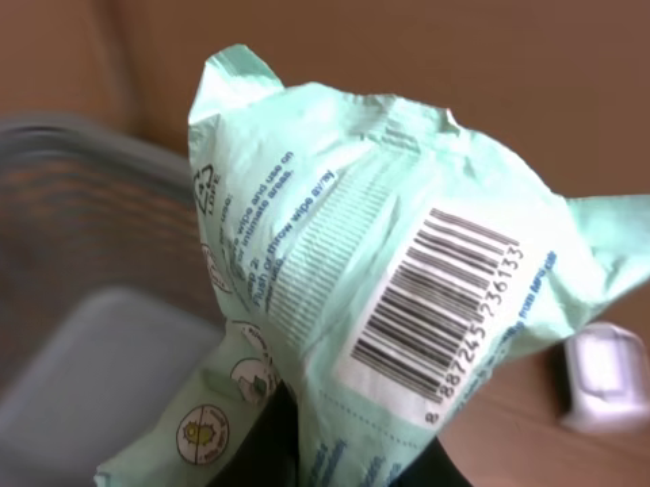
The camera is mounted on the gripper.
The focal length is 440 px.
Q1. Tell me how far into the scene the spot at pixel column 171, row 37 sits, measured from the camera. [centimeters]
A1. 58.1 cm.

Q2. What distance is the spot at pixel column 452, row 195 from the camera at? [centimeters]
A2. 7.2 cm.

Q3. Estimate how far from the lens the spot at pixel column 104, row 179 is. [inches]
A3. 17.9 in.

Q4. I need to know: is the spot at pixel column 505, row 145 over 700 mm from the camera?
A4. No.

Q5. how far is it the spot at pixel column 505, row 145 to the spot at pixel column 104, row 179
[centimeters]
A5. 43.2 cm.

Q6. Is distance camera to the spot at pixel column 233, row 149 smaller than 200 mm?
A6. Yes.

